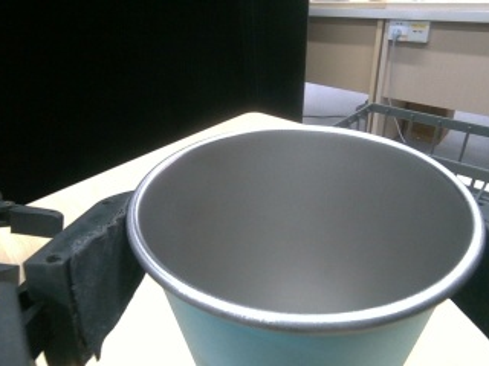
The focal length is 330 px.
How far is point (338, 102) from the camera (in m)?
2.45
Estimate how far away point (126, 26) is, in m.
1.01
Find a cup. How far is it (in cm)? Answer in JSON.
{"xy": [306, 229], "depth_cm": 12.7}
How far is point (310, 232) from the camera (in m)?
0.13
